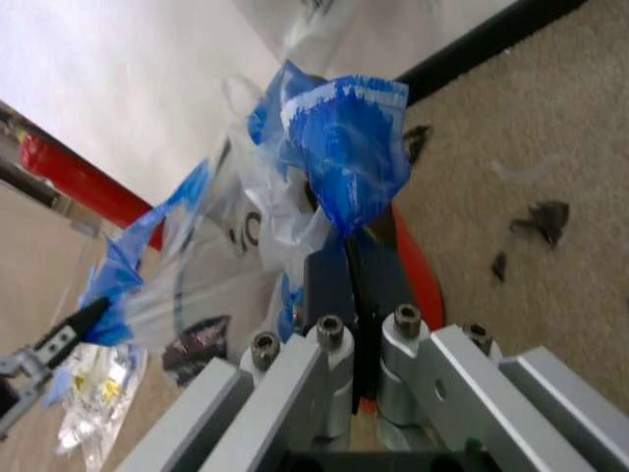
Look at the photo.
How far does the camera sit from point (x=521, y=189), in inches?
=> 16.0 inches
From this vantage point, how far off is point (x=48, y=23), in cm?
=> 55.7 centimetres
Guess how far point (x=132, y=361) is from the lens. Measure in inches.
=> 35.6 inches
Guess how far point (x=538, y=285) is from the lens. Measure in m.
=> 0.359 metres
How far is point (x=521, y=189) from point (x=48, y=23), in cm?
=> 78.5 centimetres
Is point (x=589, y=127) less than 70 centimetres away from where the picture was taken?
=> Yes
